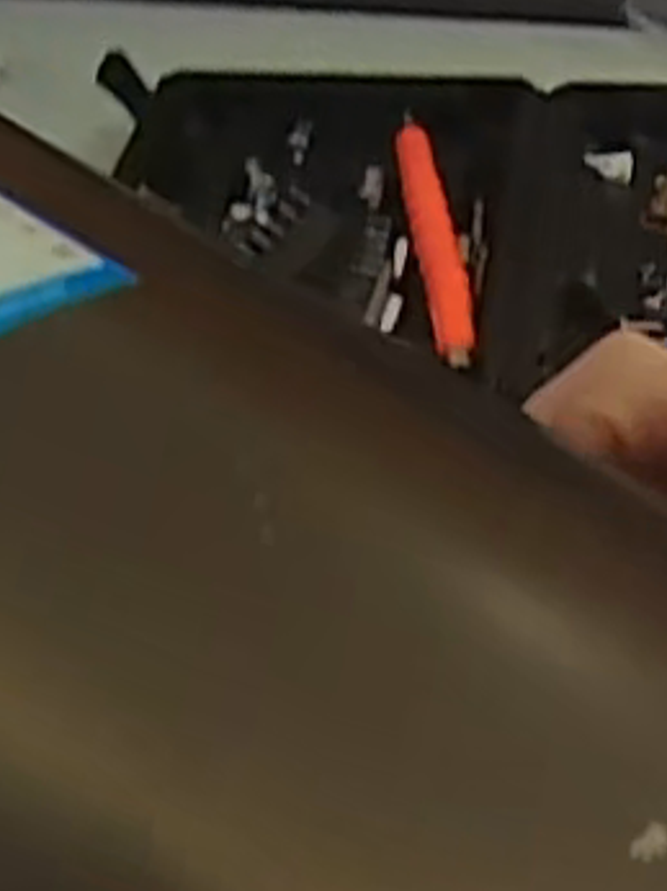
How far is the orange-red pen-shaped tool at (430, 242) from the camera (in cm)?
54.3
